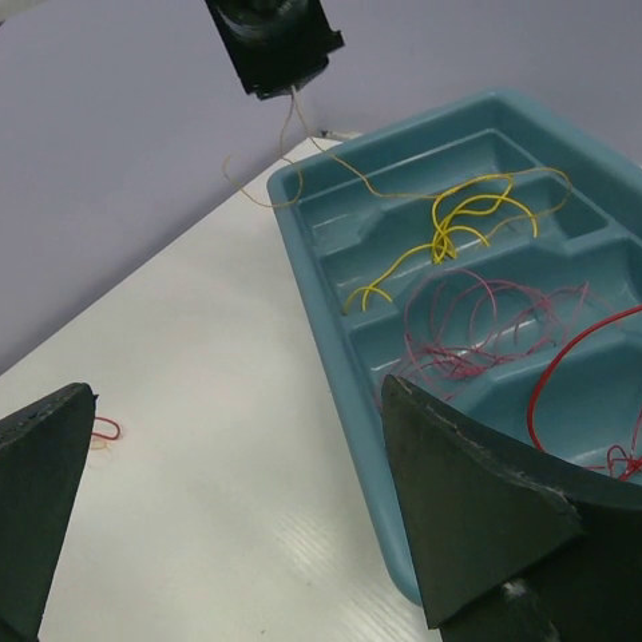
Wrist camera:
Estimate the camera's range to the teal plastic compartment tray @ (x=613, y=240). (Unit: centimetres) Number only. 44.1
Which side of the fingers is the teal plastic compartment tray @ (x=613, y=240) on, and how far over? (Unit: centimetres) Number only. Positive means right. +31.0
